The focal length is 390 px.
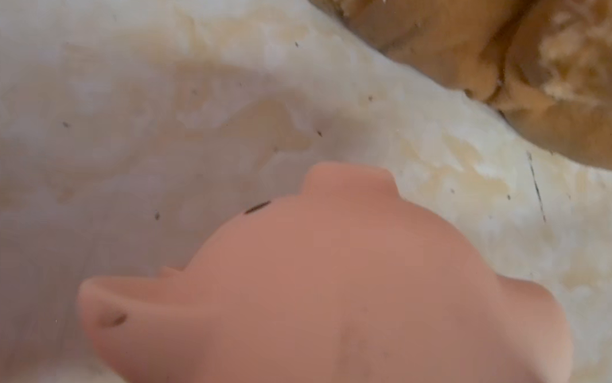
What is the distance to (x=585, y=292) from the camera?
227mm

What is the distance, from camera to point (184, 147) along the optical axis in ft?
0.546

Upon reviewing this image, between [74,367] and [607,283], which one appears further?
[607,283]

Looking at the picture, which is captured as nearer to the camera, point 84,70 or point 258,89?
point 84,70

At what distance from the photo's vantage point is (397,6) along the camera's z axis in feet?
0.506

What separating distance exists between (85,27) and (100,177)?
0.058 meters

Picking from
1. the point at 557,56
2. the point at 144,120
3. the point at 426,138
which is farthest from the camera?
the point at 426,138

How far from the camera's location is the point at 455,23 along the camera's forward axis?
14.8cm

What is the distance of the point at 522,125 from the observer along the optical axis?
0.208m

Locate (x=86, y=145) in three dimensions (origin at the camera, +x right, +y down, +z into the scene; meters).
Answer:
(-0.082, -0.016, 0.155)

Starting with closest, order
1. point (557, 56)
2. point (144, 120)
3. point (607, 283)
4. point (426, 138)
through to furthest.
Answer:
point (557, 56)
point (144, 120)
point (426, 138)
point (607, 283)

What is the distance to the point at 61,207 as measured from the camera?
0.148 m

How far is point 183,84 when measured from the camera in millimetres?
172

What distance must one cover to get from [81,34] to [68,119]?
3.4 centimetres

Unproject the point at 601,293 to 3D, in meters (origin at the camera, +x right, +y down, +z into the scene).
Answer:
(0.190, 0.061, 0.231)

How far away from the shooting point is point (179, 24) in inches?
6.97

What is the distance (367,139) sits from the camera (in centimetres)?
19.7

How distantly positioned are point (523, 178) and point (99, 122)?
0.226m

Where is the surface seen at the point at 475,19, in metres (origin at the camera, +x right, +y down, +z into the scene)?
(0.065, -0.062, 0.145)

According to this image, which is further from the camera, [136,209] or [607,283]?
[607,283]

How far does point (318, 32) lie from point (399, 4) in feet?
0.186

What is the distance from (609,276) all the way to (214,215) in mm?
251
